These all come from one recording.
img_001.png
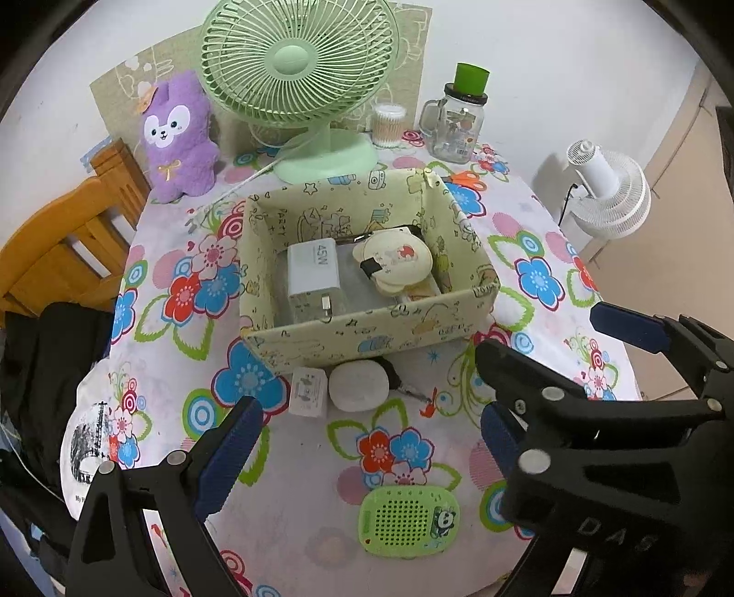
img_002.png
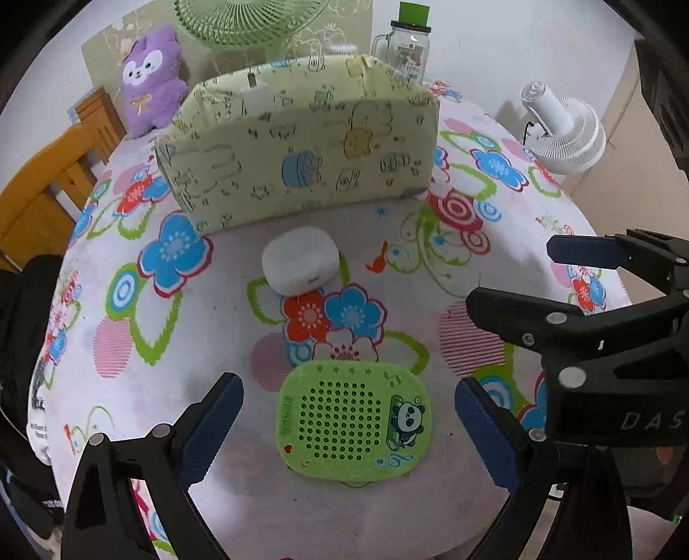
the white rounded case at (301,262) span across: 5.2cm.
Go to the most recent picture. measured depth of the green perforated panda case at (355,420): 13.9cm.
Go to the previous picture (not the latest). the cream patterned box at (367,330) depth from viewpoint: 19.9cm.
